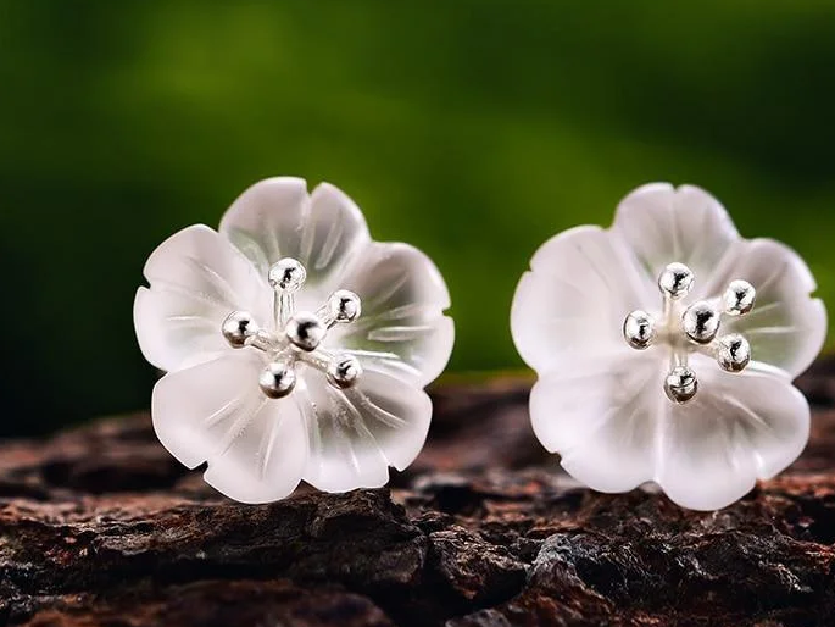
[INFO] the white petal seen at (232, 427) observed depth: 3 inches.
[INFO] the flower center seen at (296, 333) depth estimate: 3 inches.
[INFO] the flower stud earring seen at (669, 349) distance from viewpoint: 3 inches.
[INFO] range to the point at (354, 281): 3 inches.
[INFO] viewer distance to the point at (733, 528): 3 inches.
